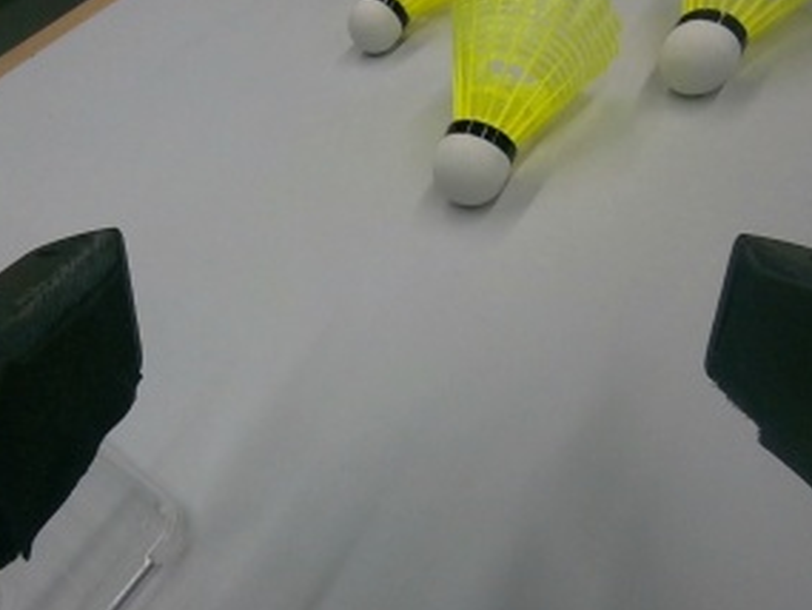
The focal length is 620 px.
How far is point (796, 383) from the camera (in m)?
0.077
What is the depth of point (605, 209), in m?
0.211
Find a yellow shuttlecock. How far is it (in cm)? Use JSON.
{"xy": [537, 18], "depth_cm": 21.3}
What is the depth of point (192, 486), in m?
0.177
